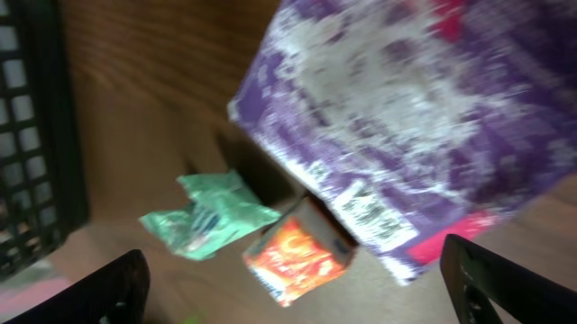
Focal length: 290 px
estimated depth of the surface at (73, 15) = 0.301 metres
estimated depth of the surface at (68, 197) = 0.388 metres
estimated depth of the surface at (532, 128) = 0.089 metres
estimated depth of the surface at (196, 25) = 0.220 metres
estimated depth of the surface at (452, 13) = 0.090 metres
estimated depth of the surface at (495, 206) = 0.102 metres
